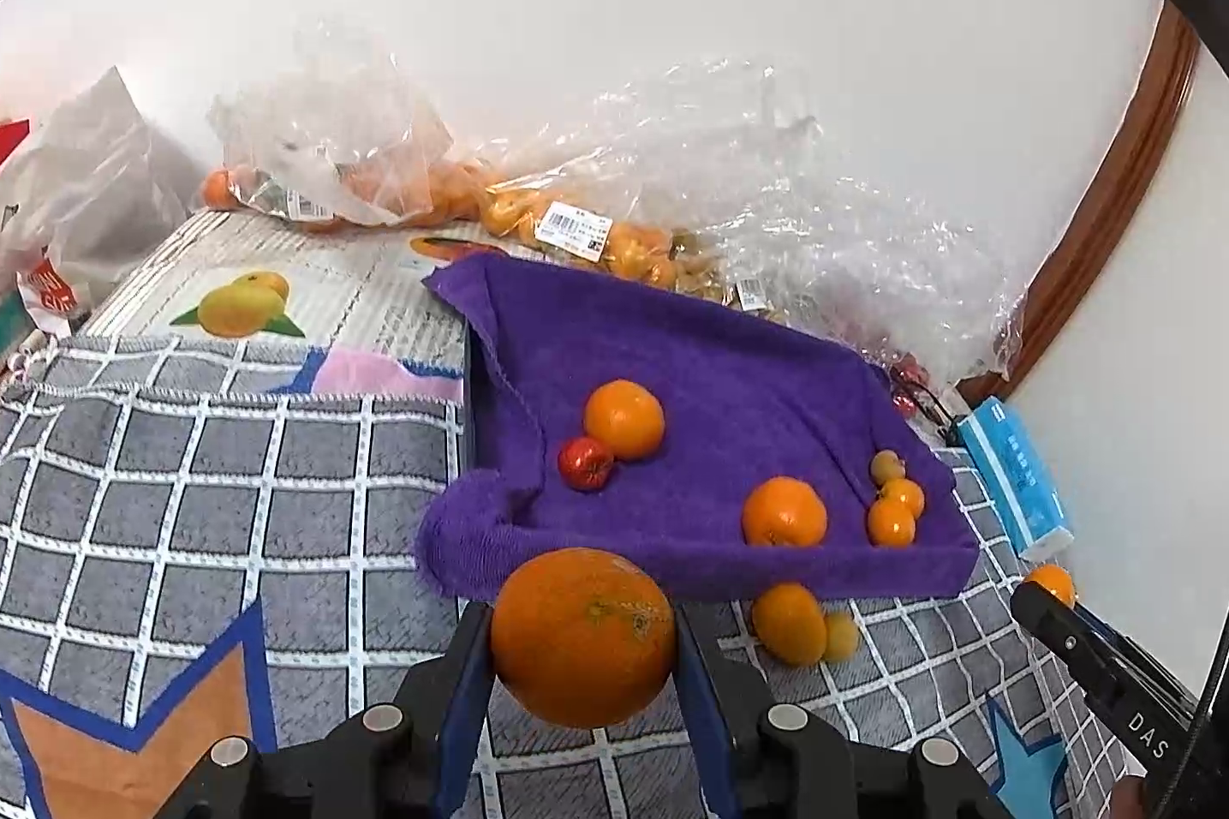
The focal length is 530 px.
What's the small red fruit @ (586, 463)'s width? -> I'd say 25 millimetres.
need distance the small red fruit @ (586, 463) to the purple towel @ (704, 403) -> Somewhere around 127 millimetres.
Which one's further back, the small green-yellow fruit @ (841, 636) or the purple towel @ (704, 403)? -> The purple towel lies farther out.
